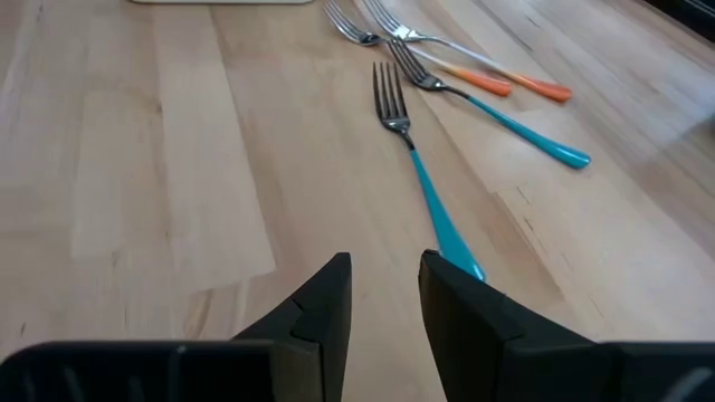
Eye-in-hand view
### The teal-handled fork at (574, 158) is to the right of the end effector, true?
yes

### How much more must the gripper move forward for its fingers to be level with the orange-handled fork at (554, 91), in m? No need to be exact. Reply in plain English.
In the gripper's forward direction, the gap from the tips to the orange-handled fork at (554, 91) measures 0.22 m.

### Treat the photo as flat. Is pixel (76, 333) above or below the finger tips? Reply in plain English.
Pixel (76, 333) appears below the finger tips in the photo.

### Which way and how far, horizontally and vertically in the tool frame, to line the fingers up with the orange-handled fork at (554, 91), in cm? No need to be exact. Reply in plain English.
In the gripper's own frame, pointing the fingers straight at the orange-handled fork at (554, 91) calls for a shift of 16 cm right and 4 cm up.

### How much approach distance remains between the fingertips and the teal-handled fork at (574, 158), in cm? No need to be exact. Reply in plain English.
The teal-handled fork at (574, 158) lies ahead of the gripper tips, along the gripper axis, by 15 cm.

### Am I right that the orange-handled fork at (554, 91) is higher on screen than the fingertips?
Yes.

